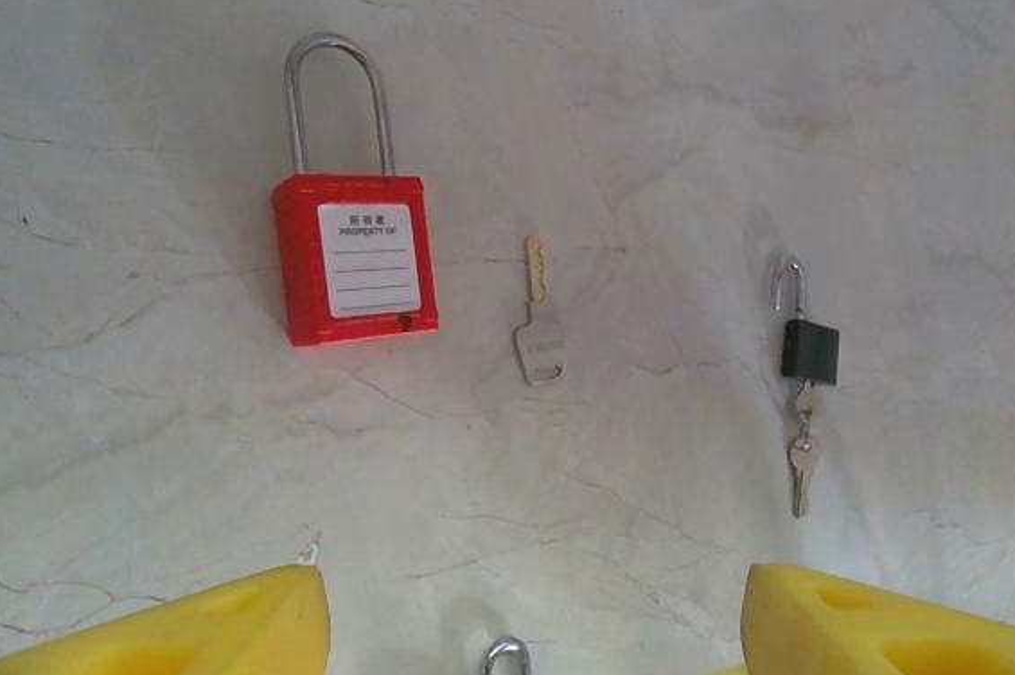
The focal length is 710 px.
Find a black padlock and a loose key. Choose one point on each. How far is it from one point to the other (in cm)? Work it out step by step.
Black padlock: at (809, 349), depth ≈ 34.0 cm
Loose key: at (541, 338), depth ≈ 25.2 cm
Difference across the image ≈ 13.1 cm
Depth difference = 34.0 − 25.2 = 8.8 cm
Straight-line distance = √(difference across the image² + depth difference²) = √(13.1² + 8.8²) = 15.8 cm
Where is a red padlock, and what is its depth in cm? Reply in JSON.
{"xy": [354, 257], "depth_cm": 19.0}
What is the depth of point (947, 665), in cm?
7.1
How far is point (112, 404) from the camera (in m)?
0.172
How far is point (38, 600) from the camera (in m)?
0.161
